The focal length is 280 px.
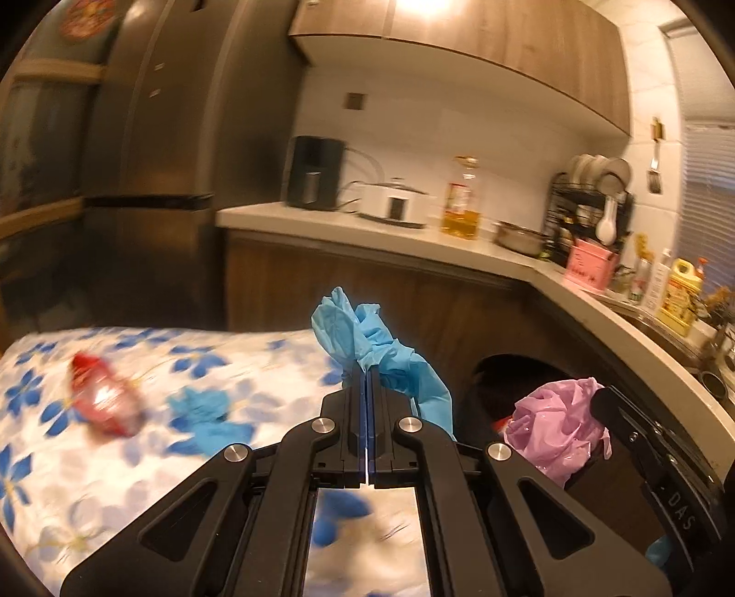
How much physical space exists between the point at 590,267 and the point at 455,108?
94.2 cm

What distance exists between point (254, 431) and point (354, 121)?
4.274ft

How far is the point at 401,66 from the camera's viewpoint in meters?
0.941

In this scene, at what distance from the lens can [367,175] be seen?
120.7 cm

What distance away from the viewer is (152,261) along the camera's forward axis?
70.9 cm

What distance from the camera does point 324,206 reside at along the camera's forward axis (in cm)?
105.4

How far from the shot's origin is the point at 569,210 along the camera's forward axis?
1.044 metres

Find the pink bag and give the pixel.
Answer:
(556, 427)

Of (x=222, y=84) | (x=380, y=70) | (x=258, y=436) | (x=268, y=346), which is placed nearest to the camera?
(x=258, y=436)

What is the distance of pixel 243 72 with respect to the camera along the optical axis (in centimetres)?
60.0

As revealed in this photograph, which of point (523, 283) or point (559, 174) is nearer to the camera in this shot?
point (523, 283)

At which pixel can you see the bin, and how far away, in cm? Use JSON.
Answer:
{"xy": [501, 372], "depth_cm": 39.4}

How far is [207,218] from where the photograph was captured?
713mm

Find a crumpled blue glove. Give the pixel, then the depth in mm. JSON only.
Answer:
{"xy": [368, 340], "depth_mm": 133}

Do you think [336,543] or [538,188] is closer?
[336,543]

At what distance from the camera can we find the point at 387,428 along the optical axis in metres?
0.081

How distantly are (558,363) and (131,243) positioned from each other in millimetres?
1306

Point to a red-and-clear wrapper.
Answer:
[104,395]

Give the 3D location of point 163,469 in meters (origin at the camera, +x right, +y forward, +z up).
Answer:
(-0.194, 0.184, -0.162)

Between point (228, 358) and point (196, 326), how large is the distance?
50.4 cm

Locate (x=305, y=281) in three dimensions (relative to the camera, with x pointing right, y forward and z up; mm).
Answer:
(-182, 841, 57)
